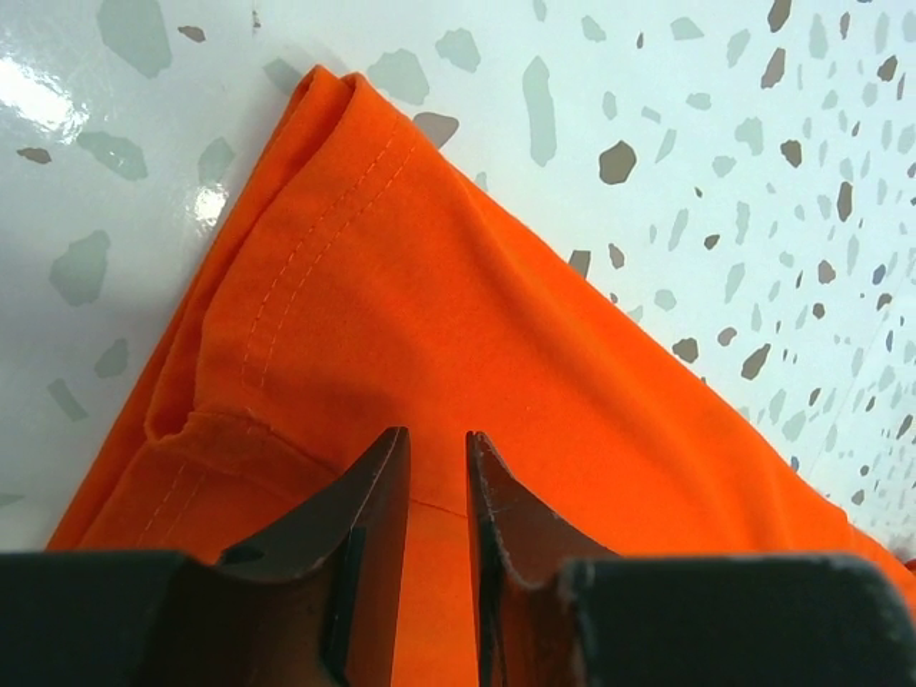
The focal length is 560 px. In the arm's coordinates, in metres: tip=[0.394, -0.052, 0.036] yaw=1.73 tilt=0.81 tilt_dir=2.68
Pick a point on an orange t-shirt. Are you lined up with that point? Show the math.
Orange t-shirt: pixel (367, 296)
Where the gripper would land if it went straight down: (407, 421)
Offset right in the image ~ -0.012 m
Offset up in the image ~ 0.037 m
Image right, in the arm's axes = (cos(yaw), sin(yaw)) = (cos(1.73), sin(1.73)) = (-0.159, 0.987)
Image up, in the arm's axes = (-sin(yaw), cos(yaw)) = (-0.987, -0.159)
Move = offset right * image right + offset up * image up = -0.012 * (-0.159, 0.987) + 0.037 * (-0.987, -0.159) = (-0.035, -0.018) m
Target = tip + move = (0.394, -0.052) + (-0.035, -0.018) = (0.359, -0.070) m
Distance to move = sqrt((-0.035)**2 + (-0.018)**2) = 0.039 m
Lined up (within 0.02 m)? 0.039 >= 0.02, so no
